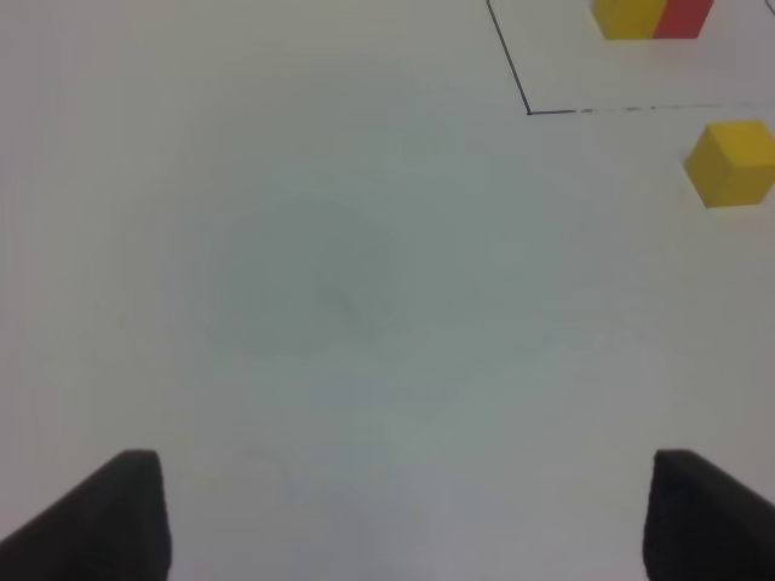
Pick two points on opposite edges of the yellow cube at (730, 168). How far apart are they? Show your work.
Physical size ≈ 5.4 cm
Edges: (730, 121), (730, 206)
Size in pixels = 206 - 121 = 85 px
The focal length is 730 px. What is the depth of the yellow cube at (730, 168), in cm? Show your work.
Depth = focal length · physical size / size in pixels = 730 · 5.4 / 85 = 46.4 cm
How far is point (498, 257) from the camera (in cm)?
46.0
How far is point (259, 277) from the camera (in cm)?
44.6
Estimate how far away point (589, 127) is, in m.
0.53
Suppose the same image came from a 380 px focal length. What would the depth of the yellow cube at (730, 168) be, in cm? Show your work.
Depth = focal length · physical size / size in pixels = 380 · 5.4 / 85 = 24.1 cm
